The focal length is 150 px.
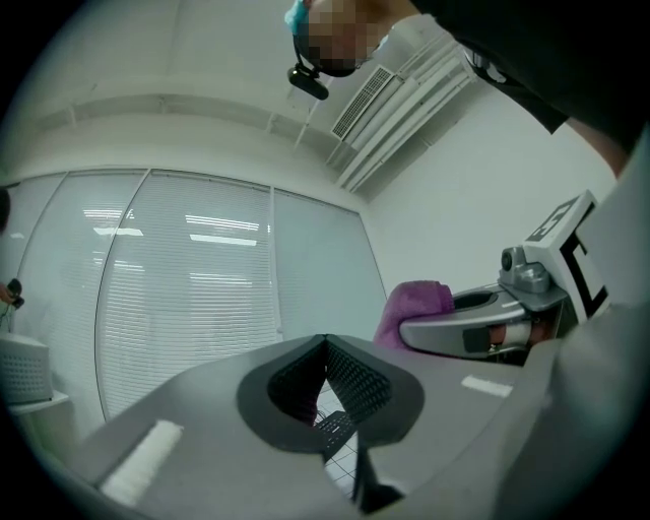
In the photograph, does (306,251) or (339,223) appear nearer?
(306,251)

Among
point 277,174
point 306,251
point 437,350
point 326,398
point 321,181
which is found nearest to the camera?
point 437,350

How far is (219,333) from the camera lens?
0.67 m

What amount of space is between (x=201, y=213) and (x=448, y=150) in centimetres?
231.0

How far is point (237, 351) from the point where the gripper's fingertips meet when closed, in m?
0.86

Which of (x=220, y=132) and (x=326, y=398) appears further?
(x=220, y=132)

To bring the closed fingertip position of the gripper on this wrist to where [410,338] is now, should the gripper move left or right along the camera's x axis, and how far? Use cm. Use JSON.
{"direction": "right", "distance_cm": 6.3}

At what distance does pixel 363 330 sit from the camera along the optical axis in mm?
1151

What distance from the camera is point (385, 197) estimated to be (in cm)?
174.4

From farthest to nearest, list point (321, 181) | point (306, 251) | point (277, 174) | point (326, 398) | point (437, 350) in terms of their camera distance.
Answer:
point (321, 181) > point (277, 174) > point (306, 251) > point (326, 398) > point (437, 350)

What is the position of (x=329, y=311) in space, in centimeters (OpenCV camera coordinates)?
(3.2, 37.9, 108.5)

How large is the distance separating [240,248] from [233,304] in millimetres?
377

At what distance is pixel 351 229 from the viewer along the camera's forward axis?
5.686 feet

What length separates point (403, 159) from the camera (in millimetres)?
1575

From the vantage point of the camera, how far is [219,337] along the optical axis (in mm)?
663

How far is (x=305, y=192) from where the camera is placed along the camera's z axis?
1.57 m

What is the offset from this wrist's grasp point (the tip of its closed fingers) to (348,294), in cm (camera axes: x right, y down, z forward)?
(19.0, 23.7, 114.9)

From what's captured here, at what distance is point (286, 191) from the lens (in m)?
1.46

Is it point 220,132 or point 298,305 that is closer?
point 298,305

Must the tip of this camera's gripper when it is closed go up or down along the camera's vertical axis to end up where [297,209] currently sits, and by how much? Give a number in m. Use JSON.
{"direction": "up", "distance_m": 0.534}

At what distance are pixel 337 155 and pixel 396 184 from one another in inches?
39.37

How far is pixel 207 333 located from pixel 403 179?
2224mm

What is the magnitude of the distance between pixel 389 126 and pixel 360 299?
1694mm

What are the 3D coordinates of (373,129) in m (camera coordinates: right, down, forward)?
(0.498, -1.351, 1.270)

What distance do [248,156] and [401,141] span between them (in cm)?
166.6

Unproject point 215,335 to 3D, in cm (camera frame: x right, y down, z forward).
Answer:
(-57.4, 40.1, 65.7)

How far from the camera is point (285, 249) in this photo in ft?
3.77
